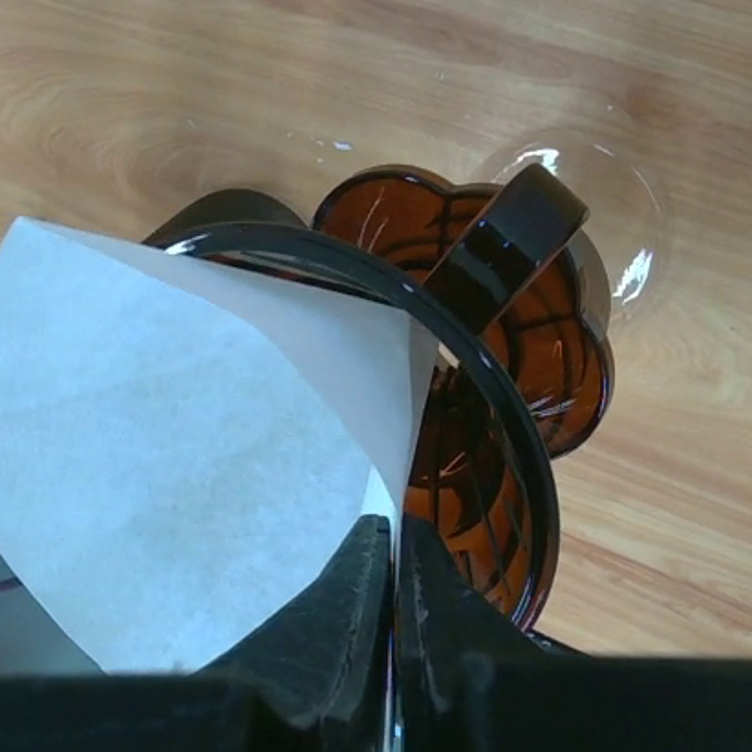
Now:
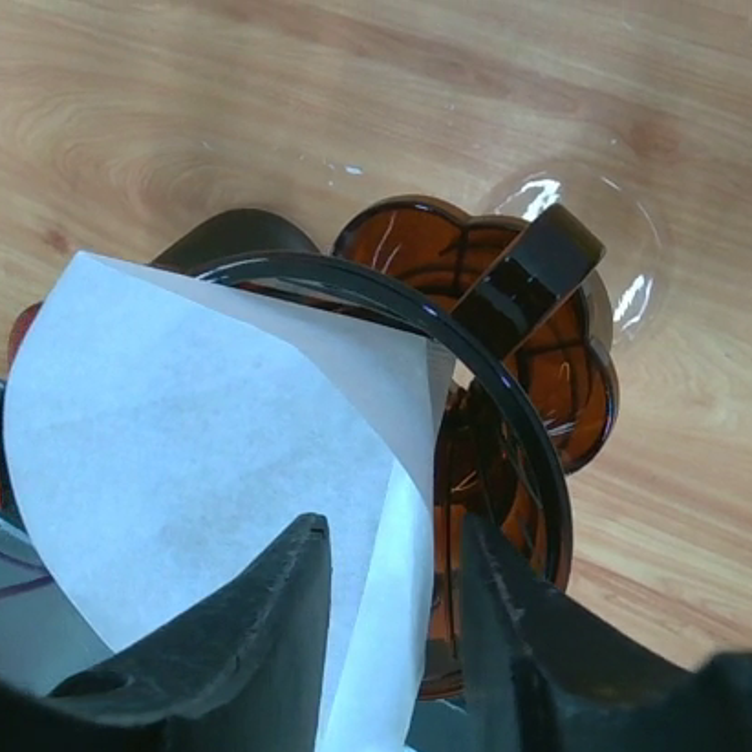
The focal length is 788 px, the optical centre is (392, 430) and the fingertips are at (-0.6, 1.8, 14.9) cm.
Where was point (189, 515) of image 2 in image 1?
[160, 505]
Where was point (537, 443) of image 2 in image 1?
[518, 423]
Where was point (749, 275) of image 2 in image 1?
out of view
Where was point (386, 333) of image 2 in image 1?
[368, 309]
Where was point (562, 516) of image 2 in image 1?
[547, 500]
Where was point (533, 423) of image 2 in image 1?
[513, 402]
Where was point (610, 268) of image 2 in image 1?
[606, 239]
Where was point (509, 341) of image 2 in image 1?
[486, 313]
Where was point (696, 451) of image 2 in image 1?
[701, 428]
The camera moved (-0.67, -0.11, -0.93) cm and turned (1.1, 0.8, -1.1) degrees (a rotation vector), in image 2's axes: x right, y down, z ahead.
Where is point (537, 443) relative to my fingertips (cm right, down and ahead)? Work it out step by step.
Match in image 1: (518, 423)
Lens distortion: small
Corrected for the turn = (518, 423) rotated by (-1.1, -0.8, 1.1) degrees = (507, 440)
Shift in x = 507 - 537 = -30 px
Pixels from centre = 507 - 392 = 115 px
Depth = (focal length * move right - pixels from centre * move ahead) / shift = (788 * (-0.67) - 115 * (-0.93)) / (-30) = (-527.96 - (-106.95)) / (-30) = -421.01 / (-30) = 14.0 cm
Right of the camera = (x - centre x) * depth / focal length = (537 - 392) * 14.0 / 788 = 2.6 cm
Down from the camera = (y - centre y) * depth / focal length = (443 - 430) * 14.0 / 788 = 0.2 cm
From the fingertips = (right, down, depth) - fingertips = (2.6, 0.2, 14.0) - (-0.6, 1.8, 14.9) = (3.2, -1.6, -0.9) cm
Between the fingers? maybe
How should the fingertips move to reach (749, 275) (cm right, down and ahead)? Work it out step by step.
Match in image 1: out of view, so can't triangulate
Depth by eye ~ 30.6 cm
Right of the camera ~ 14.0 cm
Down from the camera ~ -6.1 cm
From the fingertips = (right, down, depth) - fingertips = (14.0, -6.1, 30.6) - (-0.6, 1.8, 14.9) = (14.6, -7.9, 15.7) cm
Between the fingers? no
